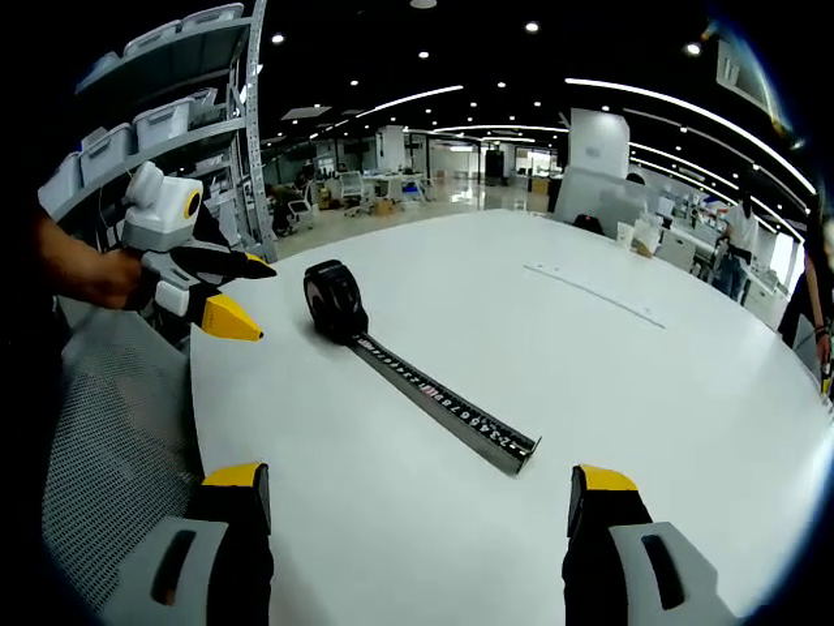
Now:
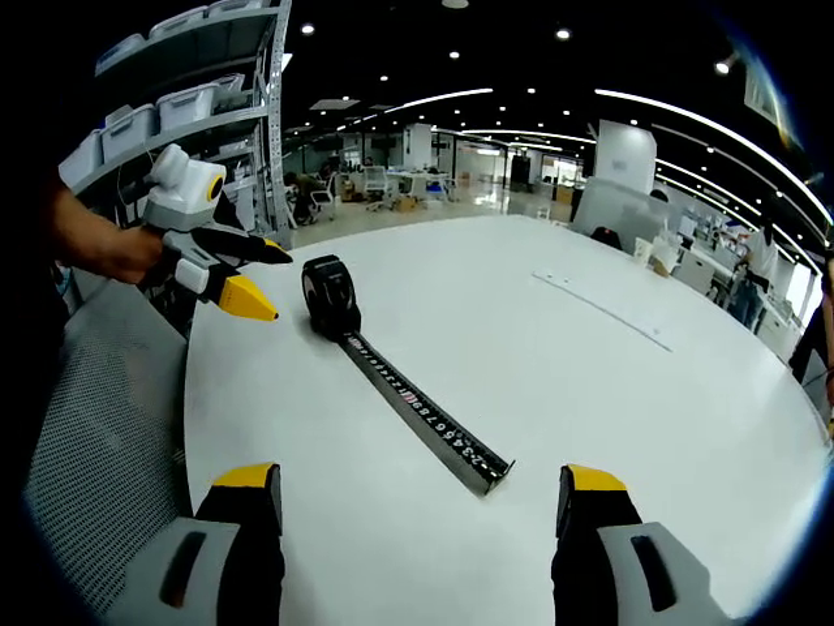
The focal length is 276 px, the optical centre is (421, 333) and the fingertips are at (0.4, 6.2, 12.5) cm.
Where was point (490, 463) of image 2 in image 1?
[517, 443]
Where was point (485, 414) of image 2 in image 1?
[502, 399]
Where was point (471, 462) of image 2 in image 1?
[499, 444]
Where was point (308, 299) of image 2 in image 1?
[312, 305]
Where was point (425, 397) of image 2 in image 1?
[445, 389]
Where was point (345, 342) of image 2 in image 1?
[355, 344]
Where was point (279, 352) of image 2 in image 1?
[288, 359]
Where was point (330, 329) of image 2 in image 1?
[338, 333]
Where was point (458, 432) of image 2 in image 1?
[482, 418]
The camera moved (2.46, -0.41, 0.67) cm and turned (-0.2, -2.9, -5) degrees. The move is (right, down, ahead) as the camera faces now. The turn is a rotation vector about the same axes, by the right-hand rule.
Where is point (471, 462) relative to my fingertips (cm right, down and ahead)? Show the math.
Same point in image 1: (499, 444)
Lens distortion: too large to triangulate
Estimated depth ≈ 17.4 cm
Right of the camera ≈ 3.5 cm
Down from the camera ≈ 8.9 cm
Offset = (right, down, depth) - fingertips = (3.5, 8.9, 17.4) - (0.4, 6.2, 12.5) = (3.1, 2.7, 4.9) cm
If I closed now, would that point be between the fingertips? no
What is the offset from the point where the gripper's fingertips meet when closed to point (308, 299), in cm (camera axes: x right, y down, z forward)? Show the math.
Same point in image 1: (312, 305)
Lens distortion: small
Corrected for the turn = (312, 305) rotated by (0.2, 2.9, 5) degrees = (331, 296)
Disparity in x = 331 - 308 = 23 px
Pixels from centre = 331 - 421 = -90 px
Depth = (focal length × move right - pixels from centre × move ahead) / disparity = (276 × 2.46 - (-90) × 0.67) / 23 = (678.96 - (-60.3)) / 23 = 739.26 / 23 = 32.1 cm
Right of the camera ≈ -14.0 cm
Down from the camera ≈ -4.2 cm
Offset = (right, down, depth) - fingertips = (-14.0, -4.2, 32.1) - (0.4, 6.2, 12.5) = (-14.4, -10.4, 19.6) cm
If I closed now, would that point be between the fingertips? no
